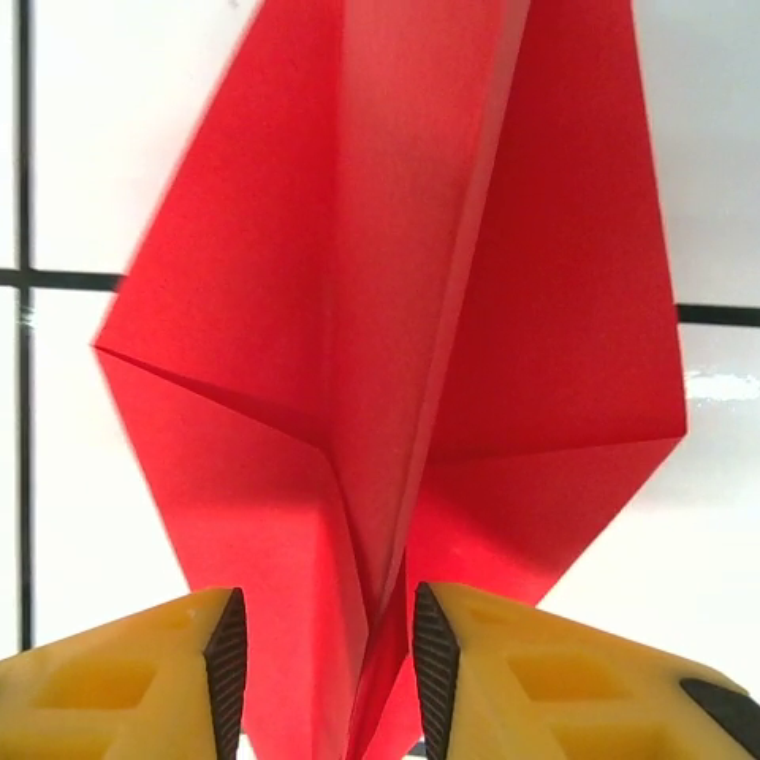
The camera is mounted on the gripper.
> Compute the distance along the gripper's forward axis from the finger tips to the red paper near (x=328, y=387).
The red paper near (x=328, y=387): 0.043 meters.
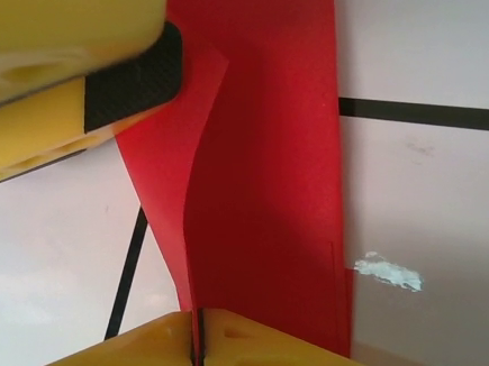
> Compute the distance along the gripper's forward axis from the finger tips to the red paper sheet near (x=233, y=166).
The red paper sheet near (x=233, y=166): 0.023 meters.
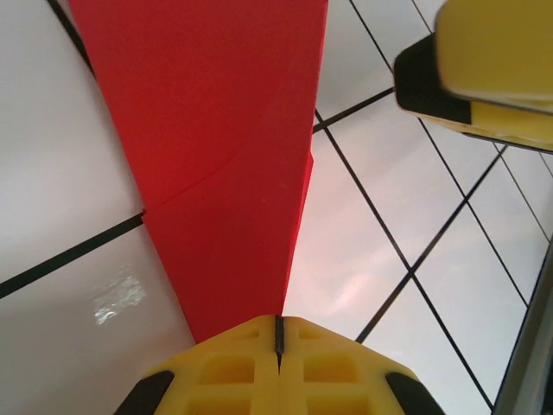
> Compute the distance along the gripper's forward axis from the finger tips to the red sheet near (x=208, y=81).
The red sheet near (x=208, y=81): 0.066 meters.
